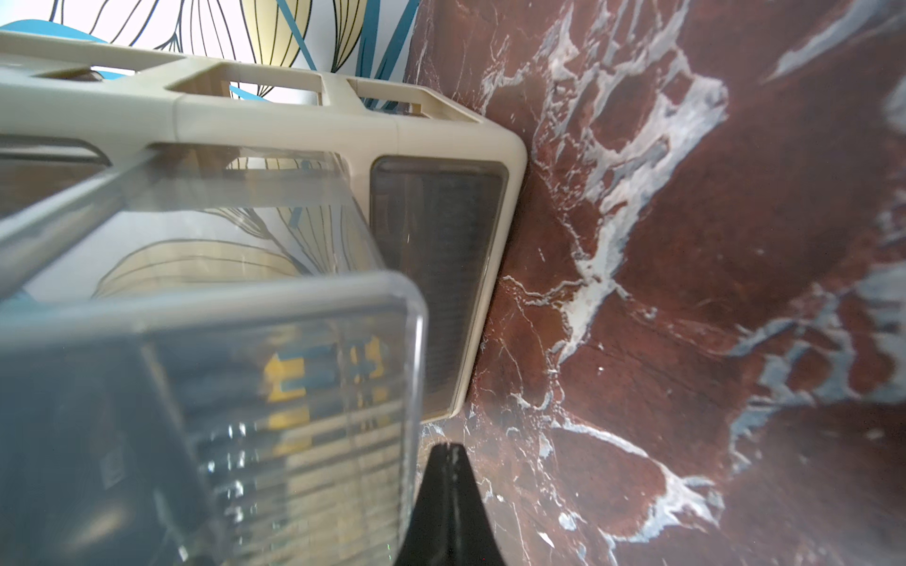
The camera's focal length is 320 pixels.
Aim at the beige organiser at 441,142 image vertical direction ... Up
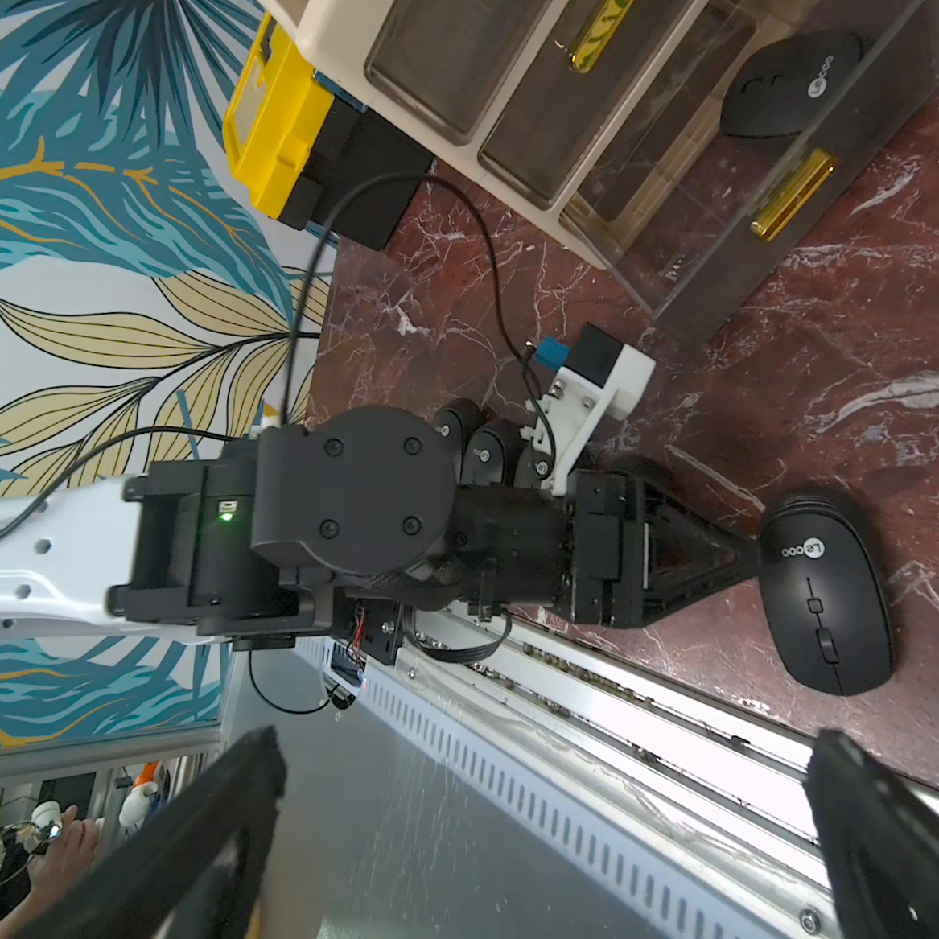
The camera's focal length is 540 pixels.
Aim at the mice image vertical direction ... Up
